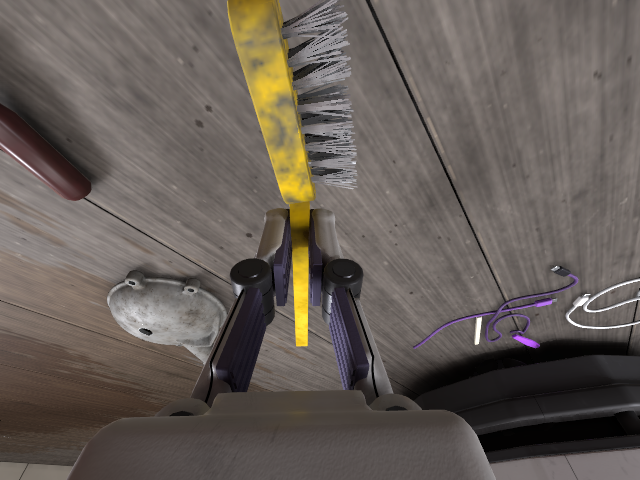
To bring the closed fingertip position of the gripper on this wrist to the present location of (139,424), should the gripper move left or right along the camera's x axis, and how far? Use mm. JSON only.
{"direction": "left", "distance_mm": 22}

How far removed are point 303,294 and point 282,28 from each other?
0.13 m

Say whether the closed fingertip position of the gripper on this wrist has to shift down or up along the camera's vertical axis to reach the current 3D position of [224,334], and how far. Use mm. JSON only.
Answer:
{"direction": "down", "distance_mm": 25}

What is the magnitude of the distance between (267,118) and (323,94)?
0.088 ft

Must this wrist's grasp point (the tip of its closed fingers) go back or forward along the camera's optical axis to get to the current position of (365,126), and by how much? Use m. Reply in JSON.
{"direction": "forward", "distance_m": 0.060}

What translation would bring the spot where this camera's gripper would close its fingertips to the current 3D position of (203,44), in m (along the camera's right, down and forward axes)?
(-0.057, -0.115, 0.023)

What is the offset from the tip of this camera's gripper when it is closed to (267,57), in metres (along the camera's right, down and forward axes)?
(-0.005, -0.056, -0.055)

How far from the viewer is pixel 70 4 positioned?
0.14 metres

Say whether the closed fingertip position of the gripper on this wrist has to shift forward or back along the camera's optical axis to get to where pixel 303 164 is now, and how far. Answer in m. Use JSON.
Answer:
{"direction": "back", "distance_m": 0.030}

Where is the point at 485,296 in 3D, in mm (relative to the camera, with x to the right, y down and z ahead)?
(217, 74, 362)

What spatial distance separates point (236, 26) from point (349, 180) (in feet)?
0.21

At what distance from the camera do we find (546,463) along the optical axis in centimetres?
36.9

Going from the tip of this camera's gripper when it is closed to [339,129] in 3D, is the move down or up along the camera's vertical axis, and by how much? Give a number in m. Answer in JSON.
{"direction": "up", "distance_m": 0.043}

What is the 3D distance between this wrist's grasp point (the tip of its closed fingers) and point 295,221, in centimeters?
1.3

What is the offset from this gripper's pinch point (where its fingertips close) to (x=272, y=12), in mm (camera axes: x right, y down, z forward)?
(-3, -64, -61)

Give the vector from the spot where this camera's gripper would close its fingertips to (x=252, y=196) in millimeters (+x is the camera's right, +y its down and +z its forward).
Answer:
(-47, -39, 99)

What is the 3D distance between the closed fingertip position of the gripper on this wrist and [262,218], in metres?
0.13

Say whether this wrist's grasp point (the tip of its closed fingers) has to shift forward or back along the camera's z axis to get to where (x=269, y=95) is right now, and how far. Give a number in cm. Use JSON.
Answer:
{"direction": "back", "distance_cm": 4.8}

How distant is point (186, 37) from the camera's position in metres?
0.16

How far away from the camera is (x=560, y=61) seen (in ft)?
0.57
